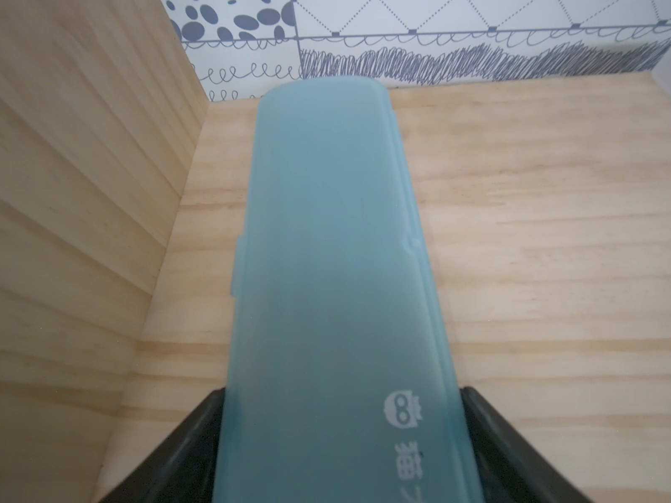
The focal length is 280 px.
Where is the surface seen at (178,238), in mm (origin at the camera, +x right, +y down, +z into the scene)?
(-77, -6, 139)

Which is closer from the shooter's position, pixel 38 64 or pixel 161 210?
pixel 38 64

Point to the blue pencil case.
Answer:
(328, 261)

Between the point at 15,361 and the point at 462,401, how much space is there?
0.13 meters

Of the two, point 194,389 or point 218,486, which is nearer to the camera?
point 218,486

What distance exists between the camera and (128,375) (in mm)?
113

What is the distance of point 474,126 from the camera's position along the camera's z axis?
15.9cm

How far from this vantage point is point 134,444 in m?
0.10

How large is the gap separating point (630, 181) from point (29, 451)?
0.25 metres

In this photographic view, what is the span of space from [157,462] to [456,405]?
7.8 centimetres

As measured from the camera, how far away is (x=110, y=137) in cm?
10.7

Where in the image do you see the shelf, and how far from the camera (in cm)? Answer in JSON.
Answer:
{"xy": [554, 261], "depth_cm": 12.0}

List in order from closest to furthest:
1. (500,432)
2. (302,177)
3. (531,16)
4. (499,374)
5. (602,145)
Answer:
(500,432) → (499,374) → (302,177) → (602,145) → (531,16)

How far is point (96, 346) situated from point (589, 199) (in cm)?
21.4

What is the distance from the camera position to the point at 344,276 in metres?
0.10

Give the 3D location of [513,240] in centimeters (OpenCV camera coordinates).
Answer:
(8.1, -0.5, 12.6)

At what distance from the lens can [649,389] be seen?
0.10m

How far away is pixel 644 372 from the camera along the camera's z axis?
10.0cm

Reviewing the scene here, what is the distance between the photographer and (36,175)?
0.269 ft
